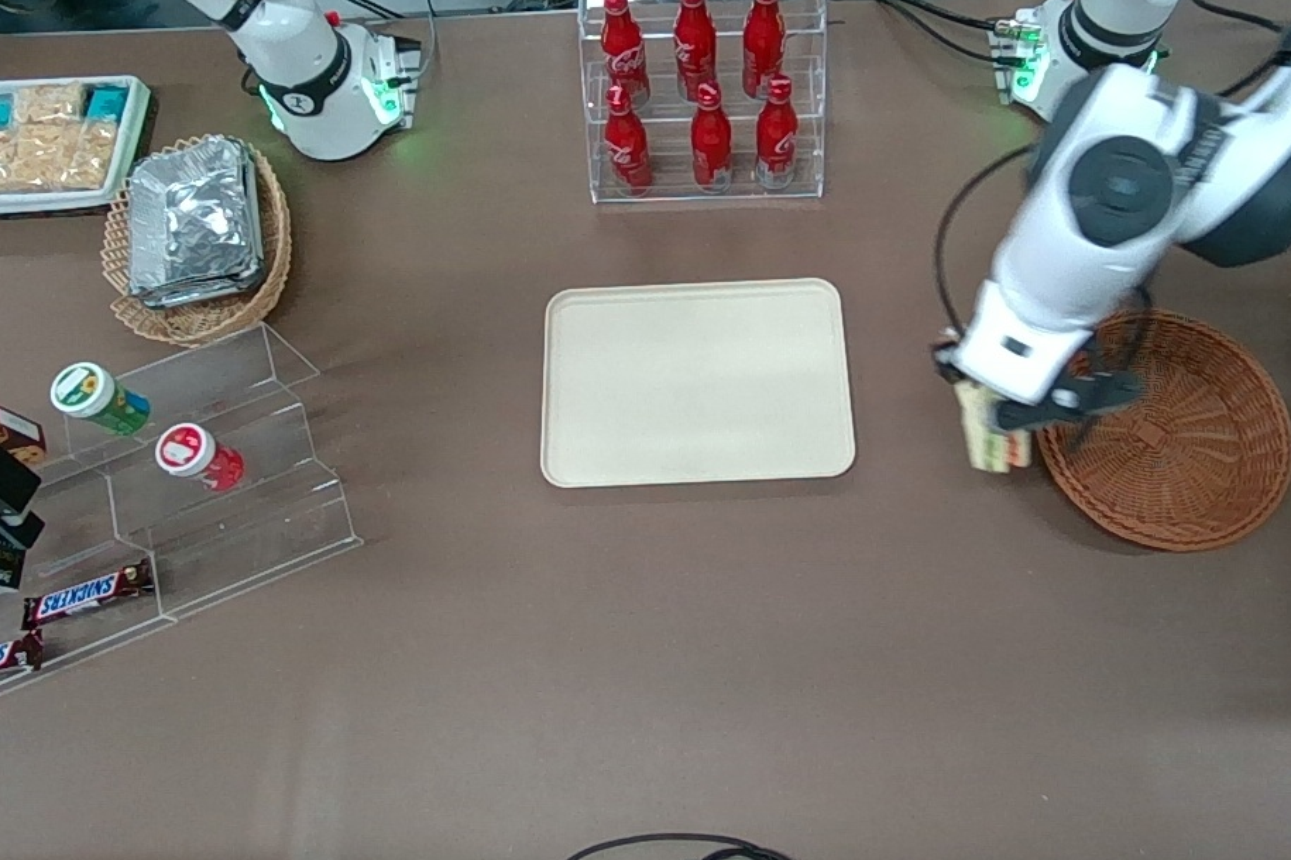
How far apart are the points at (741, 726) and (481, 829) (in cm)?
28.9
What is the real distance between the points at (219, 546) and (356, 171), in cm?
53.6
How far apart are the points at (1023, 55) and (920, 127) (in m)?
0.166
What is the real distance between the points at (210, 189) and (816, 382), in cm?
83.9
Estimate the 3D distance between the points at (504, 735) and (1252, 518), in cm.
84.1
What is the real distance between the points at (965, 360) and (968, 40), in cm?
82.5
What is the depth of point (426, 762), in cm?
99.0
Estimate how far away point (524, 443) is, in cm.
113.1
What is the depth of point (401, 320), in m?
1.206
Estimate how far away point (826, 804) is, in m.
0.959
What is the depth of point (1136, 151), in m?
0.544
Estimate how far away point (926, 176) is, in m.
1.244
